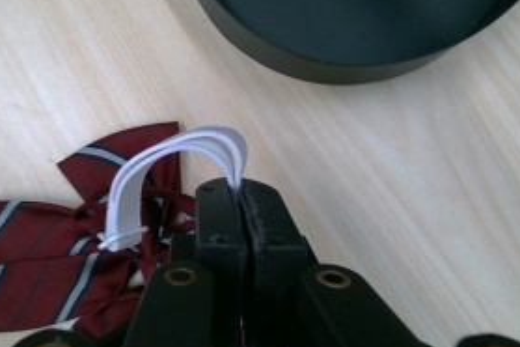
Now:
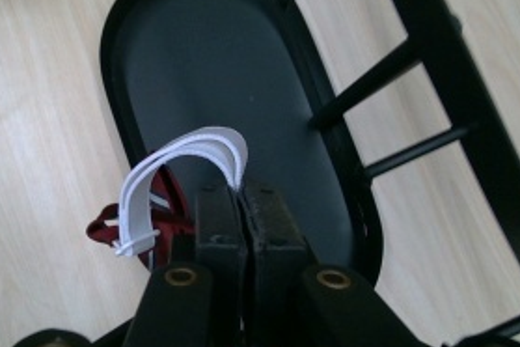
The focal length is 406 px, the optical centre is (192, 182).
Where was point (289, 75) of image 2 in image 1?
out of view
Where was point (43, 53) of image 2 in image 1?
out of view
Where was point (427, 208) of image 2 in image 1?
out of view
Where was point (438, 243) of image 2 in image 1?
out of view
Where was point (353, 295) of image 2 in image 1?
on the gripper
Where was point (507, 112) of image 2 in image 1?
out of view
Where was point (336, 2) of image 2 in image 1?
out of view
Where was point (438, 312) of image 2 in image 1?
out of view
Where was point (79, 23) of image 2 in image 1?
out of view
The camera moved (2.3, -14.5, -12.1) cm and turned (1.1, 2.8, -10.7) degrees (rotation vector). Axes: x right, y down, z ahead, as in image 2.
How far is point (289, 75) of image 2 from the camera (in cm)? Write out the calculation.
Match in image 1: out of view, so can't triangulate
Depth ≈ 31.5 cm
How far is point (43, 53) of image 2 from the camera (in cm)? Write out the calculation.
Match in image 1: out of view, so can't triangulate
Depth ≈ 32.4 cm
